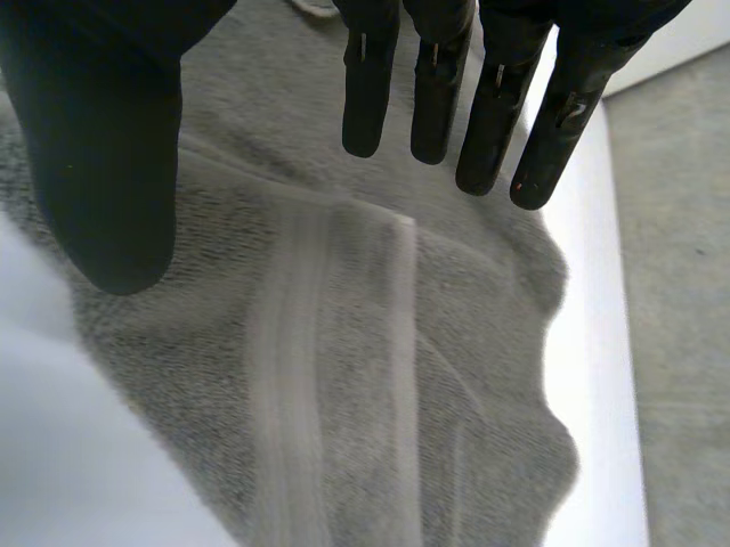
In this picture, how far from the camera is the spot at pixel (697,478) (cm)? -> 52.4 centimeters
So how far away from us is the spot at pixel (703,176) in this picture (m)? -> 0.666 meters
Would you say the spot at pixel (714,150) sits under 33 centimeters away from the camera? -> no
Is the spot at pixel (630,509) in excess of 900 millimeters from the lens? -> no
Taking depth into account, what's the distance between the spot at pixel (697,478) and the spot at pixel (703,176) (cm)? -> 42.7 centimeters
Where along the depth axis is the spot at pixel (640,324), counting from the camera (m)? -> 0.639 meters
